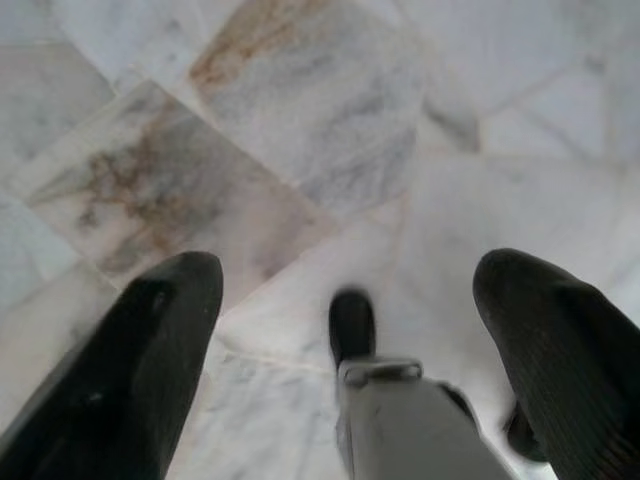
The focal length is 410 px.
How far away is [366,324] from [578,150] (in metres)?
0.435

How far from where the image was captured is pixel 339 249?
0.661 metres

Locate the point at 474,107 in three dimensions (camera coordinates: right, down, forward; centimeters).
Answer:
(24.4, -21.8, 66.2)

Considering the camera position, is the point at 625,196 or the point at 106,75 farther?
the point at 106,75

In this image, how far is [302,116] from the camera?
2.251 feet

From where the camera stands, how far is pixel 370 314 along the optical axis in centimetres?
63.5

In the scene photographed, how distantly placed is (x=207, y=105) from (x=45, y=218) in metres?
0.350

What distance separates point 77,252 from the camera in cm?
70.2

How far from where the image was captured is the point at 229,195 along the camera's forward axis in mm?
685

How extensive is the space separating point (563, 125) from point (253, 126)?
0.506m

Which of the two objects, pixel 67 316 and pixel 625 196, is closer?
pixel 625 196

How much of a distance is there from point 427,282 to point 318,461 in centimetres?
32.9

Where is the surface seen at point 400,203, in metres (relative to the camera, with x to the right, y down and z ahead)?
(0.122, -0.061, 0.659)

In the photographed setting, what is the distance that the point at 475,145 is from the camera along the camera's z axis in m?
0.657

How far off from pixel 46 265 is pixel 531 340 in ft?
2.690

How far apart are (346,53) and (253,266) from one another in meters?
0.393

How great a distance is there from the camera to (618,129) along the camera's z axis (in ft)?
2.104

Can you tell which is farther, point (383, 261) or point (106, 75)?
point (106, 75)

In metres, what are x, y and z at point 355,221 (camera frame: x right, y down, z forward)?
(0.049, -0.032, 0.662)

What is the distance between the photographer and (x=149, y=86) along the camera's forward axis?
2.358ft

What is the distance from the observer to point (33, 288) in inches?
27.74
